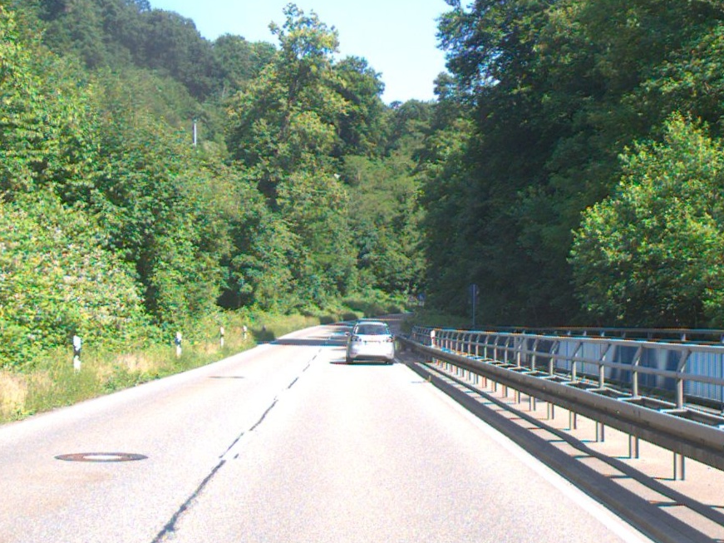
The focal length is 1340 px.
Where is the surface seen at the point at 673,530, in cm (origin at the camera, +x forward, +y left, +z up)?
(967, -227, -180)

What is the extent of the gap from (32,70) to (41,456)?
30.3m

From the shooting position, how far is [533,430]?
724 inches

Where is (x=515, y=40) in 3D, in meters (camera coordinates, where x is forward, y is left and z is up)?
(73.49, -8.37, 11.98)

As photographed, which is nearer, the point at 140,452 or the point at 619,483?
the point at 619,483

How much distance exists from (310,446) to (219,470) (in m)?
2.93

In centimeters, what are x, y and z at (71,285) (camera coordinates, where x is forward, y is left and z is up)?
(3549, 767, -37)

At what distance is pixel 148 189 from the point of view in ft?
149

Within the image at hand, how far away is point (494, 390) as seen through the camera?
2845 centimetres

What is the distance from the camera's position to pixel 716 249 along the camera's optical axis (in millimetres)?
34656

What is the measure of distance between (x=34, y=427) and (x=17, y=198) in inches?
784

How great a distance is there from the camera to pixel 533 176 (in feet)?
237

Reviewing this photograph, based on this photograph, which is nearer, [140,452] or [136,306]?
[140,452]

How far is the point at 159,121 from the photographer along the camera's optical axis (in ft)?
150

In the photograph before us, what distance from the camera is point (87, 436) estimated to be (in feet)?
59.4

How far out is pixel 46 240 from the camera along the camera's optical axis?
124 ft

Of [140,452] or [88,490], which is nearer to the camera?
[88,490]

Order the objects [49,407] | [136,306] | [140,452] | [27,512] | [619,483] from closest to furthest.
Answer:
[27,512] → [619,483] → [140,452] → [49,407] → [136,306]

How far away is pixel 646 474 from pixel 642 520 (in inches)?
106

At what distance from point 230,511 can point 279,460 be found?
383cm

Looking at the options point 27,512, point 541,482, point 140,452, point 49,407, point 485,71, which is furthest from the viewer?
point 485,71

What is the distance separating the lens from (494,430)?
19.4 meters

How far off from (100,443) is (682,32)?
32259 mm
